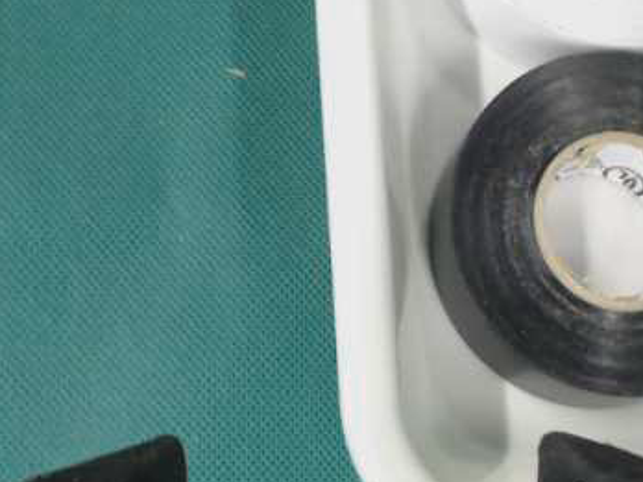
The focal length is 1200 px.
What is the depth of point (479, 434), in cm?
24.7
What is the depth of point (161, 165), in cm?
24.7
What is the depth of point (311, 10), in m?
0.256
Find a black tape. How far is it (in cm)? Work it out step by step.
Position in the image: (540, 335)
Edges: (600, 55), (617, 394)
Span in pixels = √((617 − 600)² + (394 − 55)²) = 339 px
True span ≈ 6.9 cm
Distance from the camera = focal length × true span ÷ span in pixels = 1200 × 6.9 ÷ 339 = 24.4 cm
